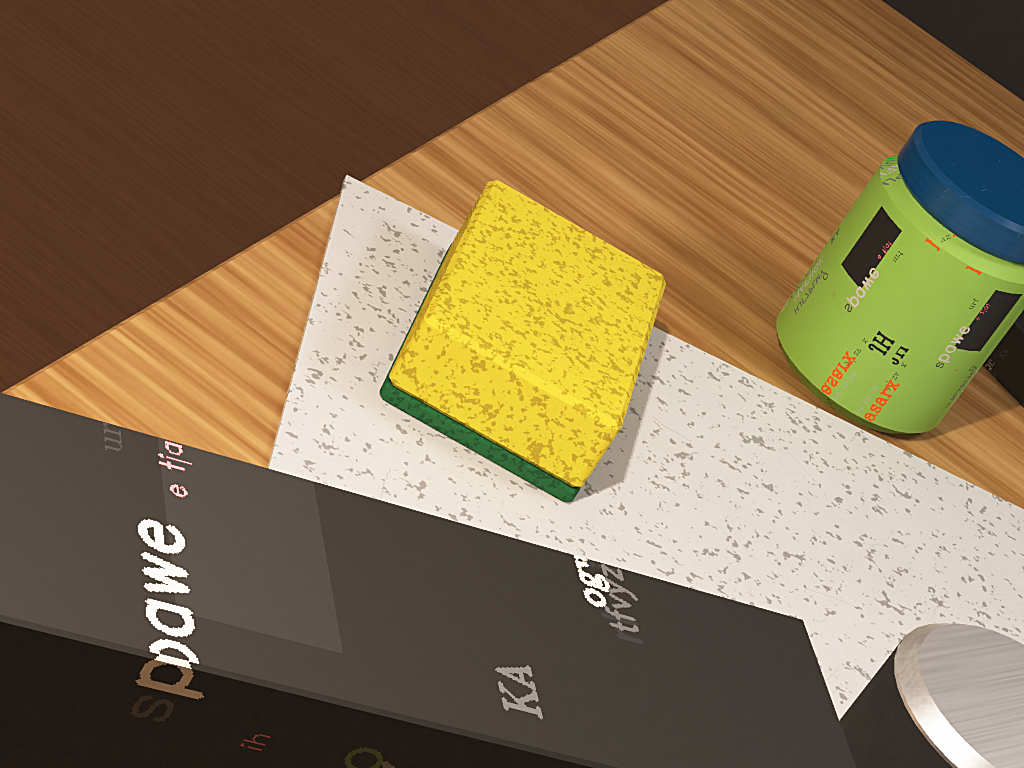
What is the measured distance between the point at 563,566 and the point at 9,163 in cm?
169.2

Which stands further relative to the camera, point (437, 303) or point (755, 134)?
point (755, 134)

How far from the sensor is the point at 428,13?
2772 mm

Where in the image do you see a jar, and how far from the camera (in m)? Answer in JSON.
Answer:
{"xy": [913, 282], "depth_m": 0.970}

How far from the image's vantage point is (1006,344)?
108.8 centimetres

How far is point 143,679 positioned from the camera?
0.48 m

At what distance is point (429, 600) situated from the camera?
1.724ft

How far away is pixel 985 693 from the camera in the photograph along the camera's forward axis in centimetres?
65.7

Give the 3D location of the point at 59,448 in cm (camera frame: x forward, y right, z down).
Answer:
(50.6, -8.4, 1.2)

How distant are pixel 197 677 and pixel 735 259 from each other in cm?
60.8

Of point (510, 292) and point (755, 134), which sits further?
point (755, 134)

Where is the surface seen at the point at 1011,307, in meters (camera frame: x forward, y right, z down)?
(0.980, 0.179, -0.027)

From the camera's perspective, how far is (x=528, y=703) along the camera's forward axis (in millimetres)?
516

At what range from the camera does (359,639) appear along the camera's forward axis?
0.51 m

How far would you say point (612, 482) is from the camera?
888mm

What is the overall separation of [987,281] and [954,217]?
26 mm

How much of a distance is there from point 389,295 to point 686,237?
183 mm

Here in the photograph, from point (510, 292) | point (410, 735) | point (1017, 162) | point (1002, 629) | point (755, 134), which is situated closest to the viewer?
point (410, 735)
